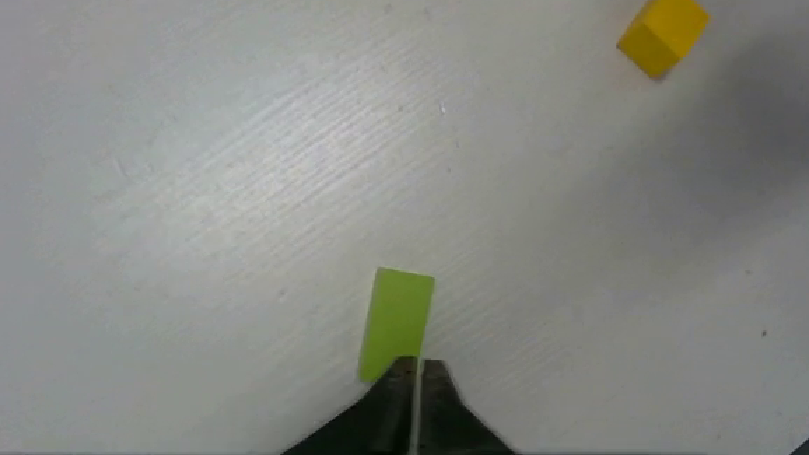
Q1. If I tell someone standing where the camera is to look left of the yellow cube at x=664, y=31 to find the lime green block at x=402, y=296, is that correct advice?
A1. Yes

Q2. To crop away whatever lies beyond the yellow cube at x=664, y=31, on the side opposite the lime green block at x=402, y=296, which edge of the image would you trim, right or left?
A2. Right

